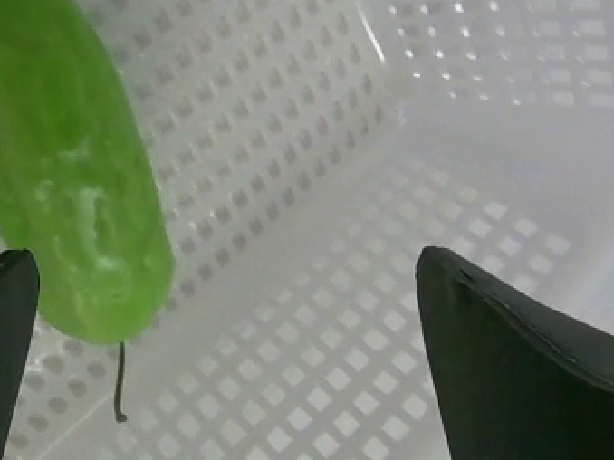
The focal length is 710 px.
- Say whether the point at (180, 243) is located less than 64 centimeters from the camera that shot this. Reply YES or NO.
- YES
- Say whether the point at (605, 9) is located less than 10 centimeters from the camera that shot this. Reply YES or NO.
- NO
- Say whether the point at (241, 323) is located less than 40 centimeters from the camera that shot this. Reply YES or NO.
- YES
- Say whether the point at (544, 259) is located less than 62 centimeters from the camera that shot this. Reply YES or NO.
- YES
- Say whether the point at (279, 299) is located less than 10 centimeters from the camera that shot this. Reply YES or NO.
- NO
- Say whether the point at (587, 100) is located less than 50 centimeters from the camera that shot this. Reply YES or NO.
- YES
